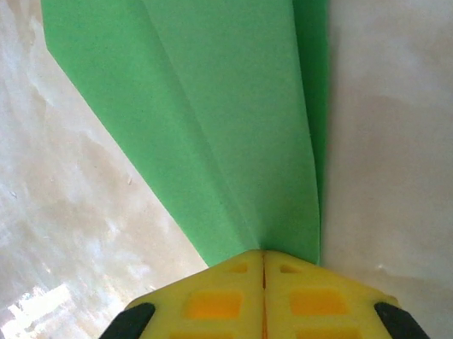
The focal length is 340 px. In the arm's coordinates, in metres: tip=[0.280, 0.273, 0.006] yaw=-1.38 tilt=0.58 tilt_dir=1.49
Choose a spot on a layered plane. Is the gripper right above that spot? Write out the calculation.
Layered plane: at (214, 86)
Where the gripper would land: (268, 267)
Offset right in the image ≈ -0.015 m
Offset up in the image ≈ 0.050 m
Image right, in the arm's axes = (cos(yaw), sin(yaw)) = (cos(-1.38), sin(-1.38)) = (0.190, -0.982)
Image up, in the arm's axes = (-sin(yaw), cos(yaw)) = (0.982, 0.190)
Move = offset right × image right + offset up × image up = -0.015 × (0.190, -0.982) + 0.050 × (0.982, 0.190) = (0.046, 0.024) m
New position = tip + move = (0.280, 0.273) + (0.046, 0.024) = (0.326, 0.297) m
Length of the move = √(0.046² + 0.024²) = 0.052 m
Lined up (within 0.02 m)? 0.052 ≥ 0.02, so no
